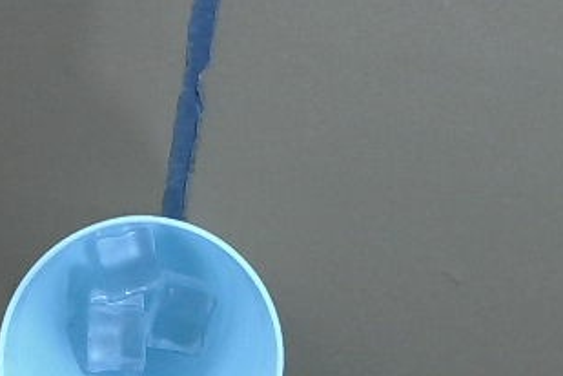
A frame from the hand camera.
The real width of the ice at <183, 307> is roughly 22 mm.
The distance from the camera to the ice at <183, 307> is 303 mm.
